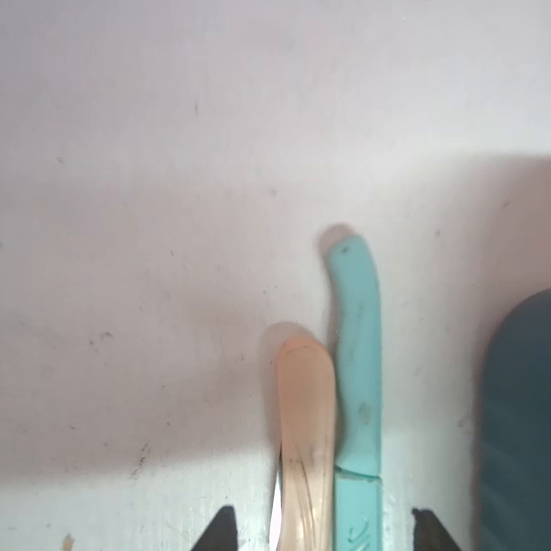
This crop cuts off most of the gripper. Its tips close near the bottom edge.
In the wrist camera image, the vertical offset of the teal knife at (x=359, y=534) from the gripper's pointing line is 48mm down.
Measured at the fingertips, my distance to the dark teal storage box at (x=532, y=471) is 72mm.
The teal knife at (x=359, y=534) lies to the gripper's right.
Along where the gripper points, the separation between its tips and the teal knife at (x=359, y=534) is 32mm.
